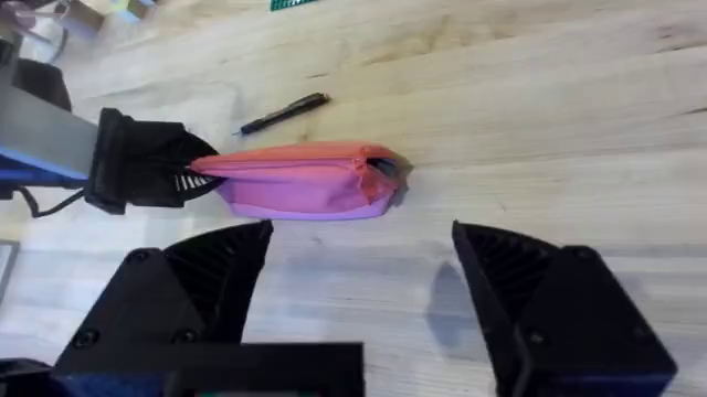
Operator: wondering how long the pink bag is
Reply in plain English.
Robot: close to 19cm
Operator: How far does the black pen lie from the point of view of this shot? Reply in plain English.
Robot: Somewhere near 50cm.
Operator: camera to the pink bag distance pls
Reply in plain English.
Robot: 39cm, roughly.
